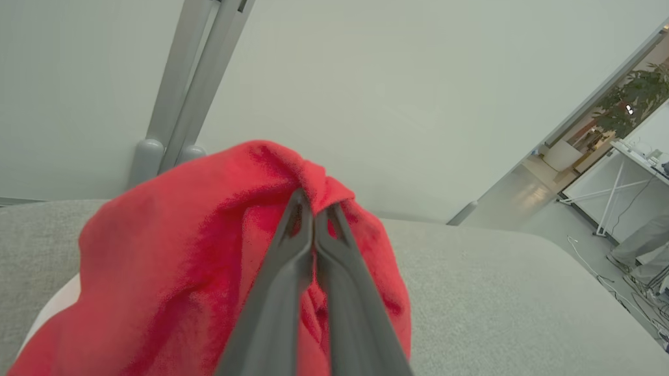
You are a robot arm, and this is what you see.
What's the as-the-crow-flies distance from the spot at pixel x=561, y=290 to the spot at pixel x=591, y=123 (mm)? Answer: 4052 mm
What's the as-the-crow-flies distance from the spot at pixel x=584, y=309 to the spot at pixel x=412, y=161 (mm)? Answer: 417 mm
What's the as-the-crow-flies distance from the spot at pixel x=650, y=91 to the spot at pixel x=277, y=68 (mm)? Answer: 4125 mm
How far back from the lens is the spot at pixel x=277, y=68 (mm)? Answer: 474 mm
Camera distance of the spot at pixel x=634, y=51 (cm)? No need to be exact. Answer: 84 cm
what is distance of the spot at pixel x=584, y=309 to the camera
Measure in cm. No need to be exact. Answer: 54 cm
